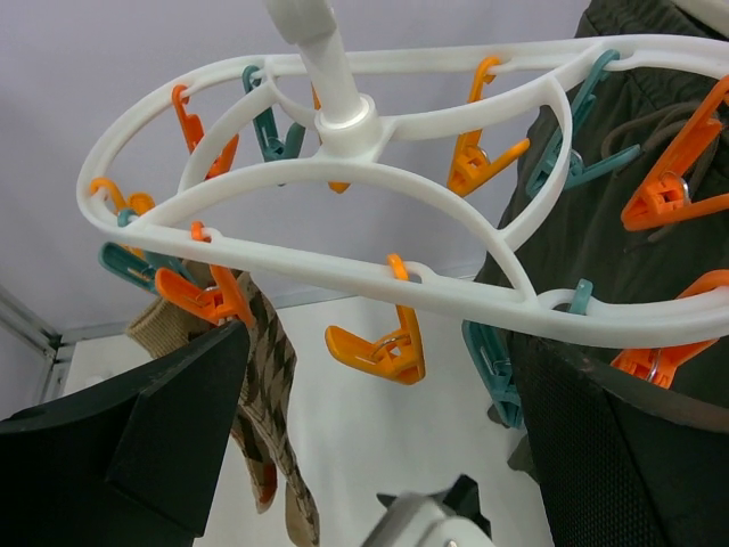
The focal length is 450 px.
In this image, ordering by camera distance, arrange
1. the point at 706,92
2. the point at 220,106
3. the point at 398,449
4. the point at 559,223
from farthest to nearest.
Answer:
the point at 398,449 > the point at 220,106 > the point at 559,223 > the point at 706,92

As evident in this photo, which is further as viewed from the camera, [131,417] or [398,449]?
[398,449]

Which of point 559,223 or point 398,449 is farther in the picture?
point 398,449

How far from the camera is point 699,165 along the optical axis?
0.789 ft

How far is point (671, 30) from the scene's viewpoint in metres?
0.254

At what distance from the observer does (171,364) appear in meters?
0.104

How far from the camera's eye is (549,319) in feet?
0.401

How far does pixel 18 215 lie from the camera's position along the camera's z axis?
544 mm

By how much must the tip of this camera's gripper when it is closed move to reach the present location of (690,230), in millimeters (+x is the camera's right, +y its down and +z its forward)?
(187, -45, 109)

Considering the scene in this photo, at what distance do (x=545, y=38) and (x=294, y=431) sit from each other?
562mm

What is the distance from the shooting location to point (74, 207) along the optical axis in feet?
1.801

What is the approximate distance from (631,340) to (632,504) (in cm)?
5.4

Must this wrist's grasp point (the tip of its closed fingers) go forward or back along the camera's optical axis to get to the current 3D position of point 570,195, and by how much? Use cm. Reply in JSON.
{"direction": "forward", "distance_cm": 23.4}

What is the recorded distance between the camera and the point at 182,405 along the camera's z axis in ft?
0.333

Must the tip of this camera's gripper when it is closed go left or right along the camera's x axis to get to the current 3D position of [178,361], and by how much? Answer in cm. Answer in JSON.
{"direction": "left", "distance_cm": 4.7}

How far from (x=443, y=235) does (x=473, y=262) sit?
100mm

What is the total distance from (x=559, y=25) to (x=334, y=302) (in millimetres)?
476

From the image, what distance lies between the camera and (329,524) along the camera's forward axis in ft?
1.726

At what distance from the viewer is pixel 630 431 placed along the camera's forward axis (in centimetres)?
7.6

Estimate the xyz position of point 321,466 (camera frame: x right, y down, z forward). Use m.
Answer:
(-0.062, 0.246, 0.567)

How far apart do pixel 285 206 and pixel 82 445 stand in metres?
0.554

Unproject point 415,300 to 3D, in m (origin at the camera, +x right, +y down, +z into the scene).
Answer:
(0.014, 0.008, 0.139)

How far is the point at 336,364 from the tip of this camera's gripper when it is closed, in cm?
51.8

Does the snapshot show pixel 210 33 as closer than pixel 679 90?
No

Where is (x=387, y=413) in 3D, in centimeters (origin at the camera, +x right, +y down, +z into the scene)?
(2.4, 18.9, 60.5)

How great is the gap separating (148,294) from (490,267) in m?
0.519

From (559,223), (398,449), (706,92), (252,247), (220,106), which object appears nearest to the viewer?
(252,247)
